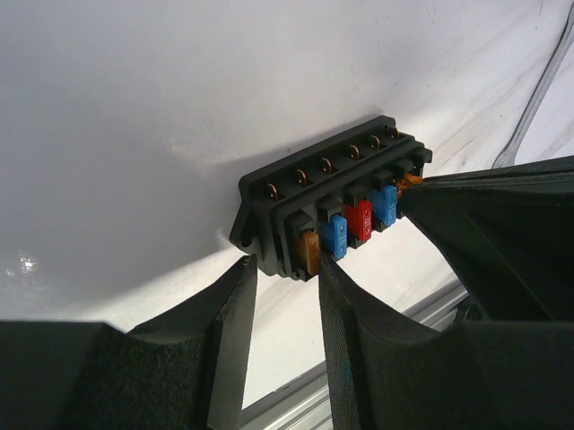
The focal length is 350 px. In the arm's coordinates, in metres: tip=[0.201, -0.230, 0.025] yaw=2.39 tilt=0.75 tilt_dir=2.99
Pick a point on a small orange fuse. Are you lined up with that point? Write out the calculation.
Small orange fuse: pixel (308, 251)
Spot straight below the gripper: (271, 258)
Offset right in the picture: about 0.009 m
Offset up in the picture: about 0.007 m
Picture right, in the arm's axes = (cos(yaw), sin(yaw)) = (cos(2.39), sin(2.39)) = (-0.731, 0.683)
Picture up, in the arm's axes = (-sin(yaw), cos(yaw)) = (-0.683, -0.731)
Move = offset right * picture right + offset up * picture up = 0.009 * (-0.731, 0.683) + 0.007 * (-0.683, -0.731) = (-0.011, 0.001) m
Target = tip + move = (0.201, -0.230) + (-0.011, 0.001) = (0.190, -0.229) m
Length of the move = sqrt((-0.011)^2 + 0.001^2) = 0.011 m
Lined up (within 0.02 m)? 0.011 < 0.02, so yes
